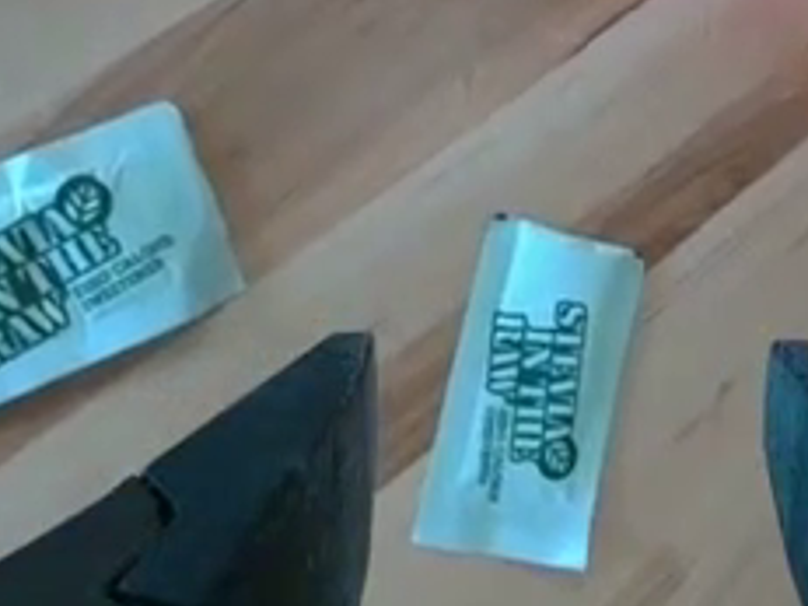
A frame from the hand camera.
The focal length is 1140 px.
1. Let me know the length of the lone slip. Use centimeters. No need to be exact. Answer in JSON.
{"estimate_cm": 6}
